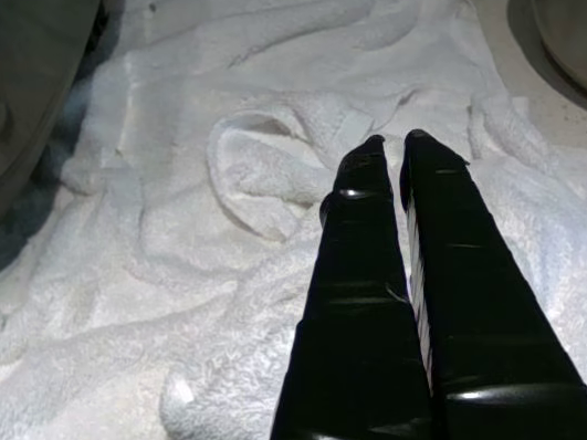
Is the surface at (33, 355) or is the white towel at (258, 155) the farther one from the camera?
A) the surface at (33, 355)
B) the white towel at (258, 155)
B)
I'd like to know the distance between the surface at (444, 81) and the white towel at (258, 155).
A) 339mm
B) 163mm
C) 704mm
B)
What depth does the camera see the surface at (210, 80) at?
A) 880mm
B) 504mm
B)
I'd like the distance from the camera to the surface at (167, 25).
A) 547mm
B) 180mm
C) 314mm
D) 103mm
A)
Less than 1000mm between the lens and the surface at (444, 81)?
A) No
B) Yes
B)
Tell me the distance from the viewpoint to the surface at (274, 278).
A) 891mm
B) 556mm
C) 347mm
C)
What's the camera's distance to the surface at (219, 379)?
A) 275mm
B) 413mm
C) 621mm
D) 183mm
A)
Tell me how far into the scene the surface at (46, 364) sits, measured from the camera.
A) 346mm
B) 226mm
A)
